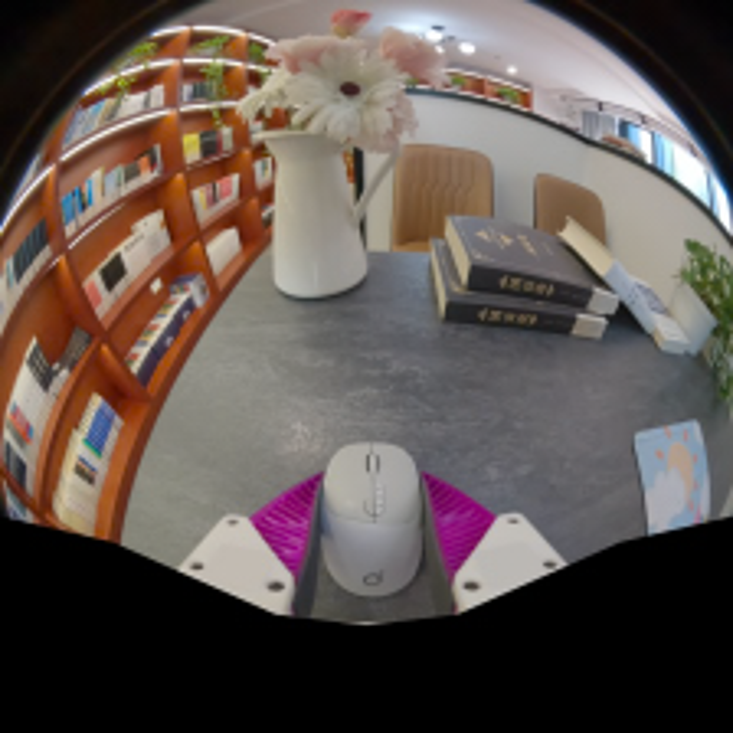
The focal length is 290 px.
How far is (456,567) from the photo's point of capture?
0.07 m

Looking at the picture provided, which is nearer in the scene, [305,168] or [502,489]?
[502,489]

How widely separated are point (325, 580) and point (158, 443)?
19.4 centimetres

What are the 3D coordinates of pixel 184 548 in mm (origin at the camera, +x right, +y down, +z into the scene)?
(-140, 140, 148)

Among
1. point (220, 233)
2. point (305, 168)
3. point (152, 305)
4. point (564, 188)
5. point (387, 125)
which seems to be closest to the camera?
point (387, 125)

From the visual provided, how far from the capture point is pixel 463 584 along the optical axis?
0.06 m

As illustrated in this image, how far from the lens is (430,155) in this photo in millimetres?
879

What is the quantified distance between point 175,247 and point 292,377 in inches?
58.70

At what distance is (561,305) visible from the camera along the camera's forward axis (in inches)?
11.11

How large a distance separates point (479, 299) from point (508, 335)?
54mm

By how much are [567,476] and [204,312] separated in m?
1.77

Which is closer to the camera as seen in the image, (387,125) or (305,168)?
(387,125)

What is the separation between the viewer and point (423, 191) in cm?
96.8

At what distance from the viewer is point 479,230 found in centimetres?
33.2

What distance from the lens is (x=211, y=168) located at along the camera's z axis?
1.47 m

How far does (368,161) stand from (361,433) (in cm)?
124.2

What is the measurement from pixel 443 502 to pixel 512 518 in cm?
3.7

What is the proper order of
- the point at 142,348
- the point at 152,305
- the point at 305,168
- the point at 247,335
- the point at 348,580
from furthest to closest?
the point at 152,305 > the point at 142,348 > the point at 247,335 > the point at 305,168 > the point at 348,580

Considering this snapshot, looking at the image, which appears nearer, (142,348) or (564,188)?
(564,188)

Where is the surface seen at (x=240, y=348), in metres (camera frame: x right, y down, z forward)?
(-0.138, -0.019, 0.290)

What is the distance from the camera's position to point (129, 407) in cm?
100.2

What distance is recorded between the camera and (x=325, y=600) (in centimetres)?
13.5

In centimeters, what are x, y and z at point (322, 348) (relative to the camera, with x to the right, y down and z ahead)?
(-4.5, -1.7, 28.5)
